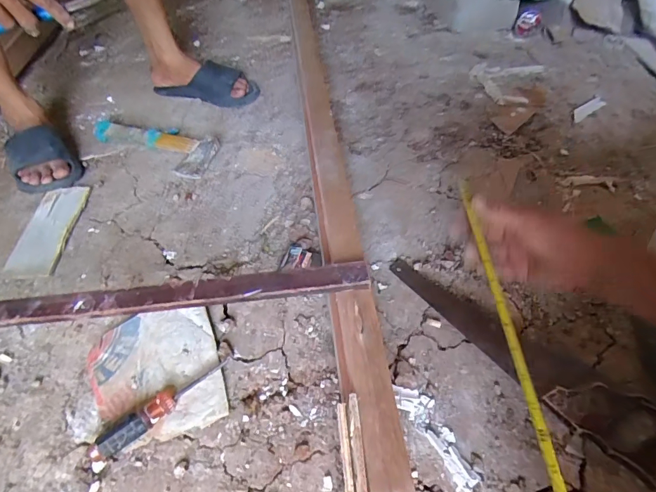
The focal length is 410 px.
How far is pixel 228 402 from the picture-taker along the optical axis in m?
0.56

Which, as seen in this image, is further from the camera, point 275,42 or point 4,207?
point 275,42

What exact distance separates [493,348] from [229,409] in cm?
38.0

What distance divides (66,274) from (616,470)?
2.786 feet

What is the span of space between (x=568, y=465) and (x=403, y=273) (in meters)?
0.33

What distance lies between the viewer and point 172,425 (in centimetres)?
53.9

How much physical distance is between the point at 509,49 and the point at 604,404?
3.441ft

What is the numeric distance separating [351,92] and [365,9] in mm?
481

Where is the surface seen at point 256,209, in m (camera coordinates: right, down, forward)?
(-0.136, -0.070, 0.793)

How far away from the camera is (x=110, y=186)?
849 mm

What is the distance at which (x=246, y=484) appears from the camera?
49.9 centimetres

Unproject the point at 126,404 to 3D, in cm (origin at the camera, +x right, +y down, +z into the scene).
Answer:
(-27.0, 21.2, 55.6)

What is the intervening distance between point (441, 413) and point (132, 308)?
421mm

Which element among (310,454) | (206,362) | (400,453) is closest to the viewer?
(400,453)

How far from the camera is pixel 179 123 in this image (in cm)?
96.0

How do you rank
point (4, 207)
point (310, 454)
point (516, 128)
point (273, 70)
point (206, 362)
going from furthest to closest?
1. point (273, 70)
2. point (516, 128)
3. point (4, 207)
4. point (206, 362)
5. point (310, 454)

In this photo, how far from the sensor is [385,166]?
866 mm

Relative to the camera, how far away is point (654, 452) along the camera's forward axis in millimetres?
475

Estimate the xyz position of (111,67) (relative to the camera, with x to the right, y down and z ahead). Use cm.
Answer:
(-61.9, -51.2, 119.0)

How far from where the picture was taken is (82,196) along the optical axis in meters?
0.82

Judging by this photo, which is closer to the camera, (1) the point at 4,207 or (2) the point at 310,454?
(2) the point at 310,454

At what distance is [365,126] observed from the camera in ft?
3.15

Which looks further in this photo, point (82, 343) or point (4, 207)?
point (4, 207)
